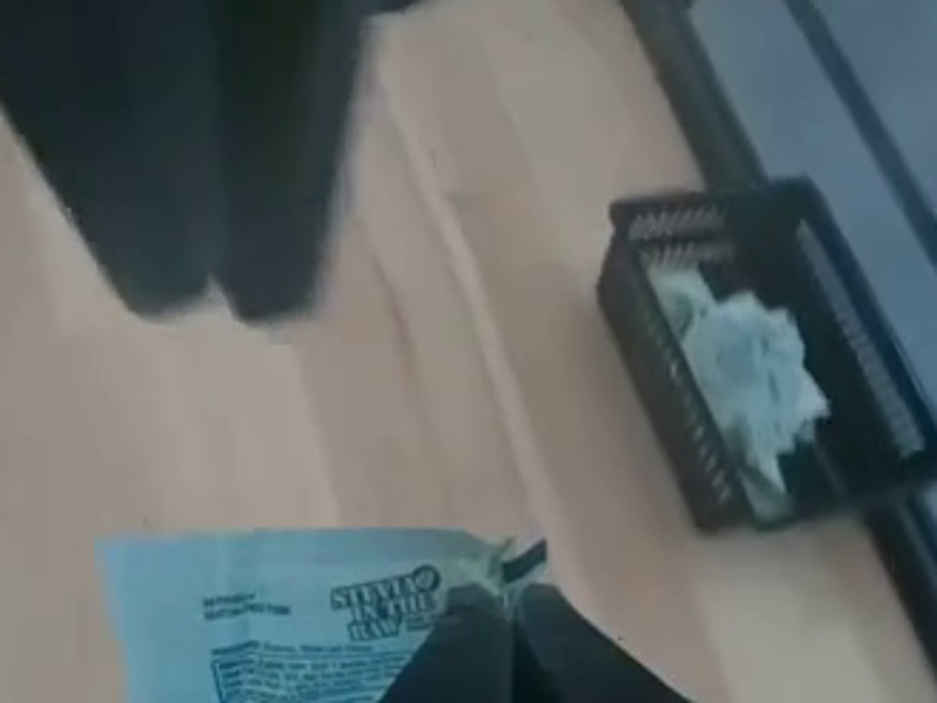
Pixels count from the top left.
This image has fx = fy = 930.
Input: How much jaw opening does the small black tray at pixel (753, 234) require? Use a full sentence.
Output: The small black tray at pixel (753, 234) is roughly 11.5 cm across.
